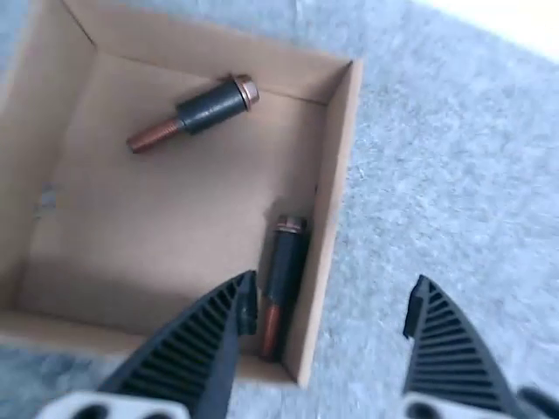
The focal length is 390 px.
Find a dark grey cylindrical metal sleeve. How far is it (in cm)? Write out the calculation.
Location: (220, 104)
Endpoints: (183, 120), (241, 93)
Size in the image = √((241 − 183)² + (120 − 93)²) = 64 px
True size ≈ 3.4 cm
Distance from the camera = focal length × true size ÷ size in the image = 390 × 3.4 ÷ 64 = 20.7 cm
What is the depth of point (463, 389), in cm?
8.0
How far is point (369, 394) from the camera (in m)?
0.210
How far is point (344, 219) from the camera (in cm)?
22.3
